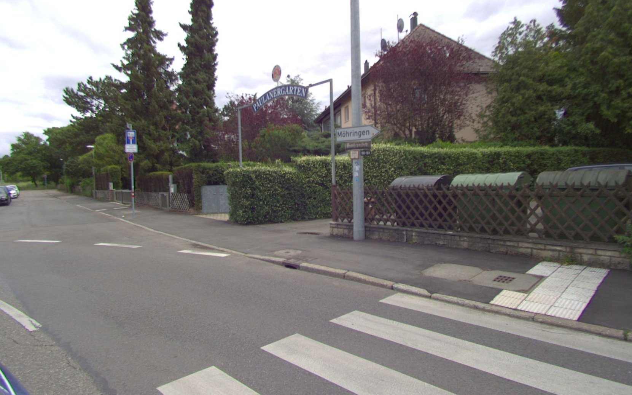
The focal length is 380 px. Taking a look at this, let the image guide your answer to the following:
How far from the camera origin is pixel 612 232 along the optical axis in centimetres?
584

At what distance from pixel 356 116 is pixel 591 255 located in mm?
22432

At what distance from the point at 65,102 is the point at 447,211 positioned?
2170 inches

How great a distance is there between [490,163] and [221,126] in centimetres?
1631

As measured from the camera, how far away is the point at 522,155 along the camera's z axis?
15678 millimetres

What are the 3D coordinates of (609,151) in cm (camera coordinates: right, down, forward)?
(1279, -196, 1692)

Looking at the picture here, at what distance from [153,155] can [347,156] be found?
15.2m

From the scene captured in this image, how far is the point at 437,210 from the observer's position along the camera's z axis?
7.82 m

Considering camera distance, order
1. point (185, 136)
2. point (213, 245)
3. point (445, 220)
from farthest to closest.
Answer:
point (185, 136)
point (213, 245)
point (445, 220)

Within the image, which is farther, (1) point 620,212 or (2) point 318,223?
(2) point 318,223

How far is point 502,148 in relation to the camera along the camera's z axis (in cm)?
1535

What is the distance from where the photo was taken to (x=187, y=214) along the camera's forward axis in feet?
56.6

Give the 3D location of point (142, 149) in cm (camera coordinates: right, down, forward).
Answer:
(-1074, -286, 2310)

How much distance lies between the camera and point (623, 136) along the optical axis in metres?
17.6

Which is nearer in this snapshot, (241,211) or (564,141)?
(241,211)

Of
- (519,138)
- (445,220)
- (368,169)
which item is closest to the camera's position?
(445,220)

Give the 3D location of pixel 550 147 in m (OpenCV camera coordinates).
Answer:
(9.68, -2.00, 15.95)

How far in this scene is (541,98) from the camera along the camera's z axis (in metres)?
18.2

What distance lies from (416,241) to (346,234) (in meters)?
1.92

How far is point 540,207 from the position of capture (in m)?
6.52

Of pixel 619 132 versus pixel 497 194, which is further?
pixel 619 132

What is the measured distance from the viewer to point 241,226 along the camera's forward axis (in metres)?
12.8

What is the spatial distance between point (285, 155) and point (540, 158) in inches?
440
